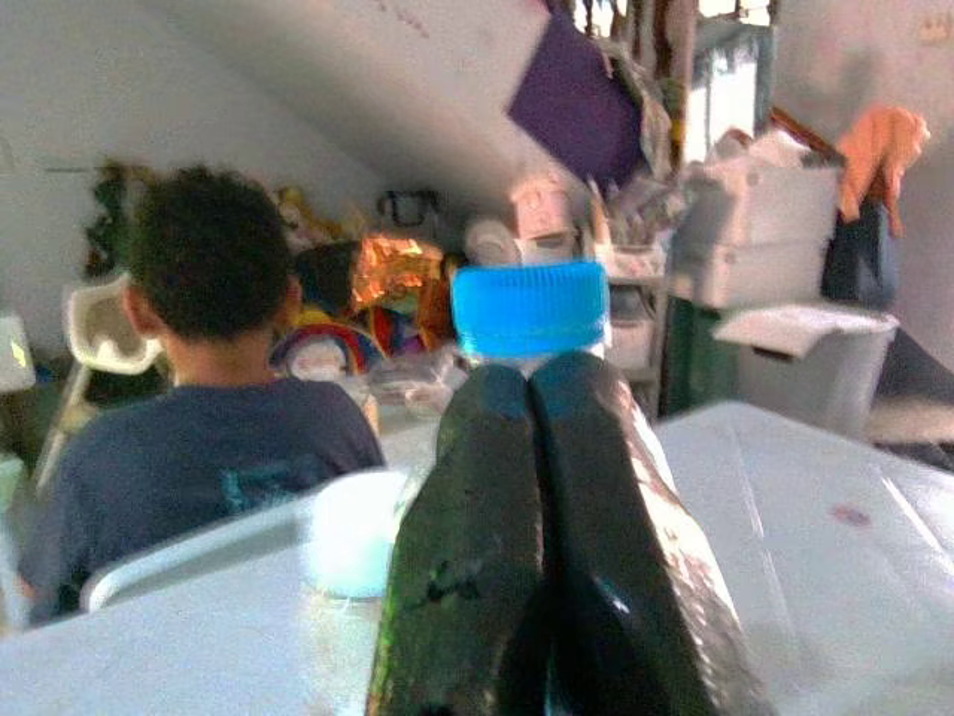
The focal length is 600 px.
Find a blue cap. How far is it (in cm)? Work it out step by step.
Location: (515, 312)
Edges: (528, 268), (534, 354)
Size in pixels = √((534 - 528)² + (354 - 268)²) = 86 px
Actual size ≈ 1.4 cm
Depth = focal length · actual size / size in pixels = 600 · 1.4 / 86 = 9.8 cm
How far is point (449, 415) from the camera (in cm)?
7.6
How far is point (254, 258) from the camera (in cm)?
66.8
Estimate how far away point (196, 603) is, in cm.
33.1
